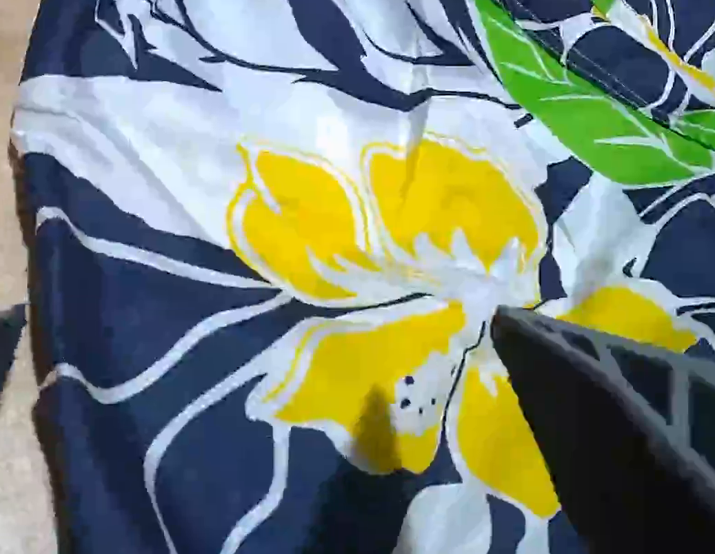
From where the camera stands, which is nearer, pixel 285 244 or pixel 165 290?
pixel 165 290

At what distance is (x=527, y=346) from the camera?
0.11 metres

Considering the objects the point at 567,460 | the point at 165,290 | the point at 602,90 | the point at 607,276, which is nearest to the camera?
the point at 567,460

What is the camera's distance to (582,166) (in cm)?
26.8

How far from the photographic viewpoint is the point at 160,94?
0.18 meters

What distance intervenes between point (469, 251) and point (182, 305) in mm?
98

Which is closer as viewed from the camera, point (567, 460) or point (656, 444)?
point (656, 444)

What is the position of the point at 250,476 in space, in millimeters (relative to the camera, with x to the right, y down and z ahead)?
(-22, 42, 145)

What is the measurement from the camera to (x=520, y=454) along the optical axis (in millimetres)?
190

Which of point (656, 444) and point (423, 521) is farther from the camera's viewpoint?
point (423, 521)

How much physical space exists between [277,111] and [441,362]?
0.09 meters

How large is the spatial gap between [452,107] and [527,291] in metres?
0.07

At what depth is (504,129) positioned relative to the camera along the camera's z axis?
0.817 ft

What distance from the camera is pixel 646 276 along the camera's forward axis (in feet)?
0.77

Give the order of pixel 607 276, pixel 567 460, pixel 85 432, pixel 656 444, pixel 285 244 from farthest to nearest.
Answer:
1. pixel 607 276
2. pixel 285 244
3. pixel 85 432
4. pixel 567 460
5. pixel 656 444

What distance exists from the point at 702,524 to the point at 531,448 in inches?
4.81

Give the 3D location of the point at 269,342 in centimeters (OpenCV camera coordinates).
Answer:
(-2.0, 1.6, 16.2)

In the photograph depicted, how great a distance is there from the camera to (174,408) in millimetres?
145

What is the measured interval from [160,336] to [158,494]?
34mm

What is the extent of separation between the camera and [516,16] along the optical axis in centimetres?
31.3

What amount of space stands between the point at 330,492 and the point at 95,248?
7.5cm

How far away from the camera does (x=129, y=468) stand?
0.14 meters

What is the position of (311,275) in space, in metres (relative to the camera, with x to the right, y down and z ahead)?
(-0.012, 0.001, 0.188)
